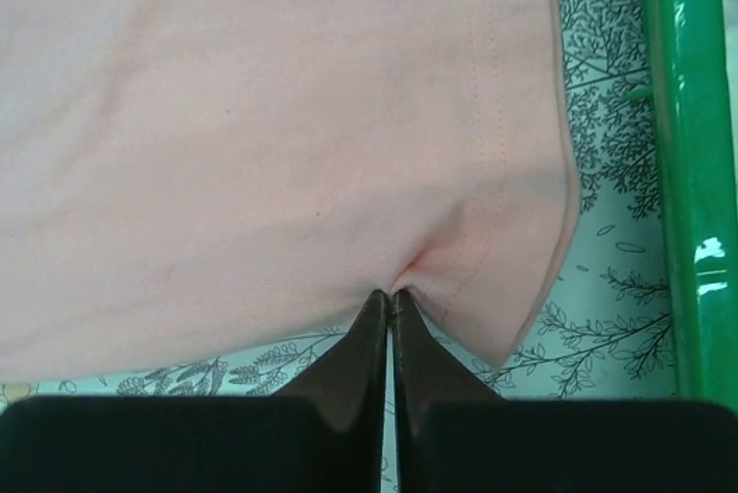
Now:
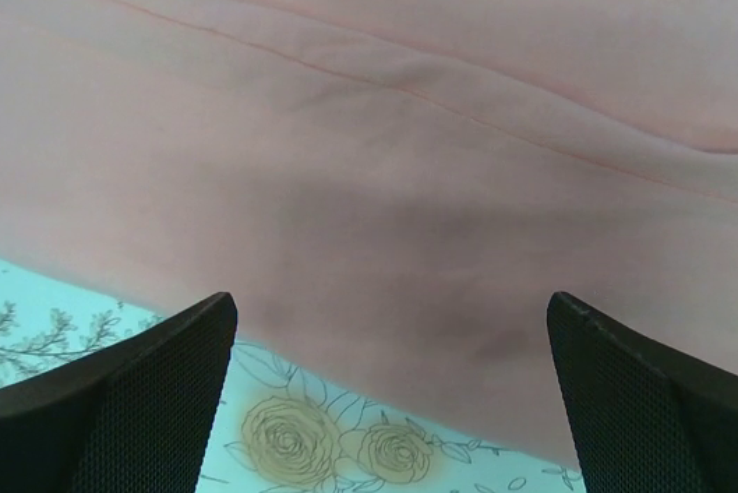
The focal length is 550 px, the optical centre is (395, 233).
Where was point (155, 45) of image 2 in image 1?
out of view
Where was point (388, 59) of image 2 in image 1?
out of view
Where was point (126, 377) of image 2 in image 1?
on the gripper
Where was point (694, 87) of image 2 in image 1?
out of view
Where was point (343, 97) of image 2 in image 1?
out of view
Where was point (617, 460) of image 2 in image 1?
on the gripper
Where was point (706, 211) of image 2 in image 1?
out of view
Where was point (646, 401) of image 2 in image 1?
on the gripper
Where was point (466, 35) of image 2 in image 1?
out of view
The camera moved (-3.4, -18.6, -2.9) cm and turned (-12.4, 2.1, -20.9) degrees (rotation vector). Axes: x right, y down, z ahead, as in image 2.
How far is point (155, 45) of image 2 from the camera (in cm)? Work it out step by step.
Match in image 1: out of view, so can't triangulate
Estimated depth ~ 17.2 cm
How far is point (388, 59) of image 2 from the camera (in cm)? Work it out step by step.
Match in image 1: out of view, so can't triangulate
Estimated depth ~ 15.9 cm
